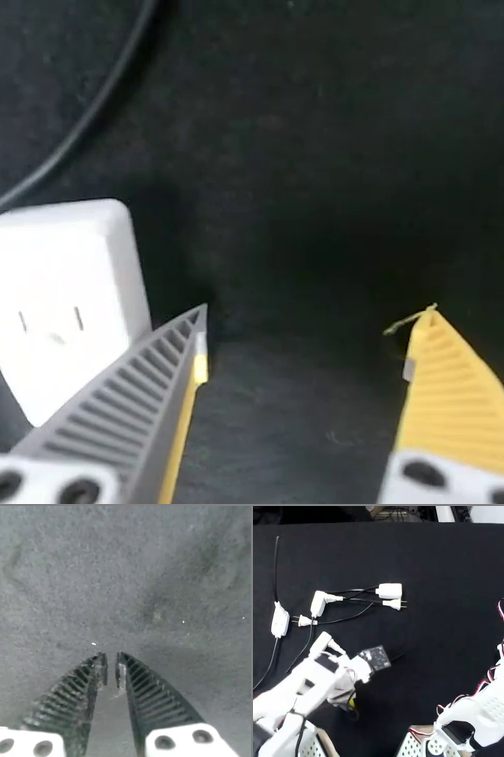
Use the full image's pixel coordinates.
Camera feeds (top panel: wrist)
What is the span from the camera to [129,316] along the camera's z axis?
11.6 centimetres

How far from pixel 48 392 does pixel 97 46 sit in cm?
8.5

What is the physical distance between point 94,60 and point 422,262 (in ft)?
0.31

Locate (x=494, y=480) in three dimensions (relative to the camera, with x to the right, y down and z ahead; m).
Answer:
(0.038, 0.035, 0.074)

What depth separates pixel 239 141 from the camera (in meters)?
0.12

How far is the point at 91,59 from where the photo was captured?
0.11m

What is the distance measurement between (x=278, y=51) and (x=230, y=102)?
0.02 meters

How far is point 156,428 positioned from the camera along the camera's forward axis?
3.46 inches

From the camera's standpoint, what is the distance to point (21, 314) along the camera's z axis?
0.370ft

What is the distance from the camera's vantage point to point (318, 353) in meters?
0.14

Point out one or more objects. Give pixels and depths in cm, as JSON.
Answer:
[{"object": "white outlet socket", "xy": [52, 304], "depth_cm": 11.1}]

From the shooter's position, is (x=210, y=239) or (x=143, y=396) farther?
(x=210, y=239)

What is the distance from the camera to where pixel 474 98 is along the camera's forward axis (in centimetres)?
11.0

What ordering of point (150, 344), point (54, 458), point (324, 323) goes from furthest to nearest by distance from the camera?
1. point (324, 323)
2. point (150, 344)
3. point (54, 458)

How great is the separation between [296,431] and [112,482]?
84 millimetres

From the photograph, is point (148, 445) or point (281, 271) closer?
point (148, 445)

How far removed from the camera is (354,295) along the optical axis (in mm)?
129

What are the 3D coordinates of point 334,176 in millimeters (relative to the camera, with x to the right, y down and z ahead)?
(20, -19, 118)
